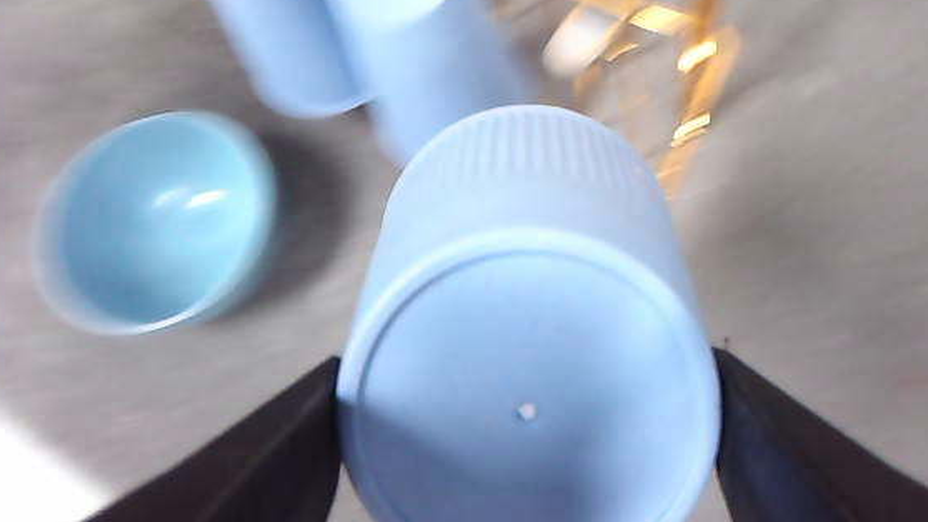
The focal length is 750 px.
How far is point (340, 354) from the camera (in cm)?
41.0
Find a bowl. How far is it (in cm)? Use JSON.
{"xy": [154, 219], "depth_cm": 43.9}
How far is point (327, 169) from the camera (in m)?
0.456
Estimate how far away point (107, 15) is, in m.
0.521
